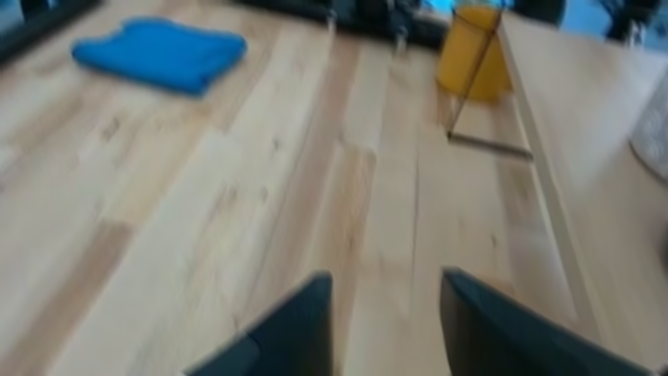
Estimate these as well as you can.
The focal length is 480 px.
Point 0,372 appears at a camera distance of 11 inches.
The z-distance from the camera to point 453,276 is 4 inches.
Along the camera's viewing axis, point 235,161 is 18 inches out.
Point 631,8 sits 26 inches from the camera.
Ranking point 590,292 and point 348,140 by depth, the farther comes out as point 348,140.
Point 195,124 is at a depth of 19 inches.
